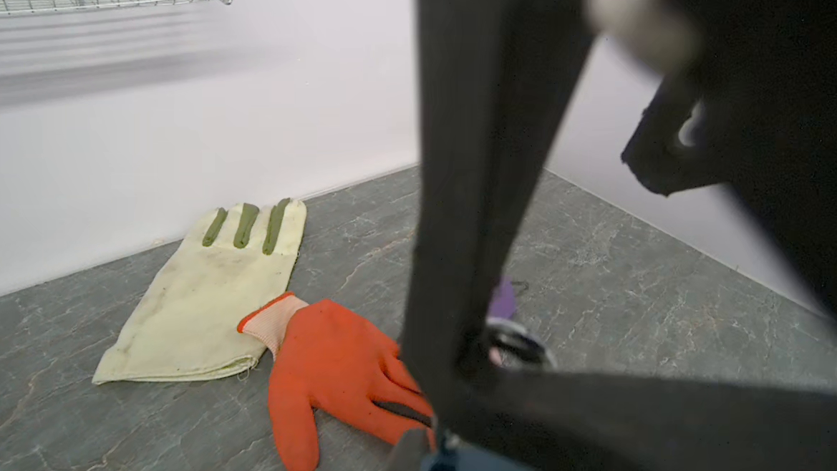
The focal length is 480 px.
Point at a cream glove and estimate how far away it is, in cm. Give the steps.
Position in the image: (222, 274)
Edge pixels: (165, 381), (286, 199)
Span in the image = sqrt((286 - 165)^2 + (381 - 199)^2) = 219 px
Actual span: about 22.9 cm
Depth = focal length * actual span / span in the image = 480 * 22.9 / 219 = 50.2 cm
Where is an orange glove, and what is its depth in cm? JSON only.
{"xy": [336, 361], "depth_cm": 39.2}
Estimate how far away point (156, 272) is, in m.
0.511
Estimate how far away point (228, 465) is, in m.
0.339
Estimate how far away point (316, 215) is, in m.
0.618
